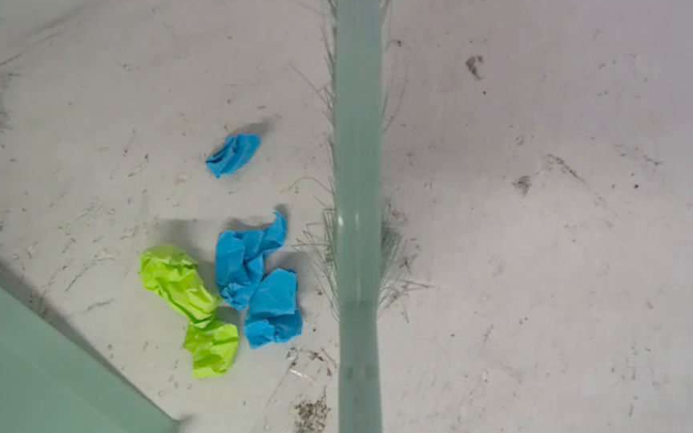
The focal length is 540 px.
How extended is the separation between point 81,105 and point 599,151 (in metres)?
0.237

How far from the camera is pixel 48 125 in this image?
0.799 ft

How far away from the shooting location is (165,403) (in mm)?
234

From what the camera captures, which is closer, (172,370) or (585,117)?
(172,370)

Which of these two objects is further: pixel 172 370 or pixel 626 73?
pixel 626 73

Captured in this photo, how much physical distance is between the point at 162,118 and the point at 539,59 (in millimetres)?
176

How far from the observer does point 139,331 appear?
0.777 ft

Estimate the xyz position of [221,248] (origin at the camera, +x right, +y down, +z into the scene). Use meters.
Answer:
(-0.054, 0.014, 0.237)

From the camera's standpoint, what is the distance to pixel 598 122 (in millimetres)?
257

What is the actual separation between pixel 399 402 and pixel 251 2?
18.2 cm

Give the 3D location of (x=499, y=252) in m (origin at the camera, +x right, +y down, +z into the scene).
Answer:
(0.071, 0.016, 0.249)

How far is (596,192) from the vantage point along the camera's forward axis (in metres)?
0.254

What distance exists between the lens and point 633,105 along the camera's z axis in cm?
25.9

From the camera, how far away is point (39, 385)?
23.2 centimetres

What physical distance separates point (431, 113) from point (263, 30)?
0.275 ft

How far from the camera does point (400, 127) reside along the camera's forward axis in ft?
0.827
